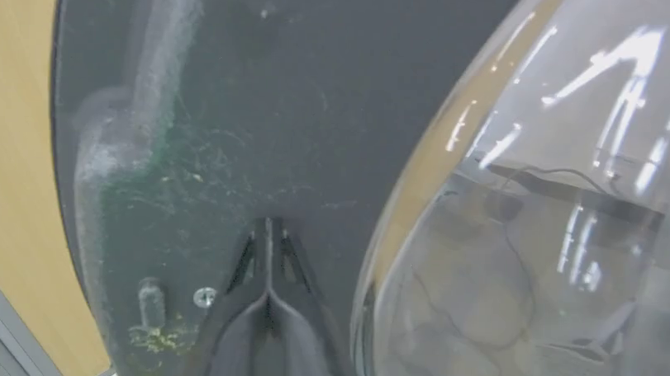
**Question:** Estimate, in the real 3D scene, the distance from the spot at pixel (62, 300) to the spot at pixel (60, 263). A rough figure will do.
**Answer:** 62 millimetres

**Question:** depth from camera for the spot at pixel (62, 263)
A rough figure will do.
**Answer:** 536 millimetres

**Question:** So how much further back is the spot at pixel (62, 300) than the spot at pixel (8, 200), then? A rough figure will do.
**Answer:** 84 millimetres

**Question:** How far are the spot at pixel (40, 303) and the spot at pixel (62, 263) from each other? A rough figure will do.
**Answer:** 66 millimetres

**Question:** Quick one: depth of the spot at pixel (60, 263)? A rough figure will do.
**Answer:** 534 millimetres

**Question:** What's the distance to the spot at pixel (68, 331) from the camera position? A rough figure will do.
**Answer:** 567 millimetres

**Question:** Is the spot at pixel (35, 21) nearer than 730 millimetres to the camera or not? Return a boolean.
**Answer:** True

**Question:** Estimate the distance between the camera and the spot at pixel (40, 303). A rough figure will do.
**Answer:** 524 millimetres

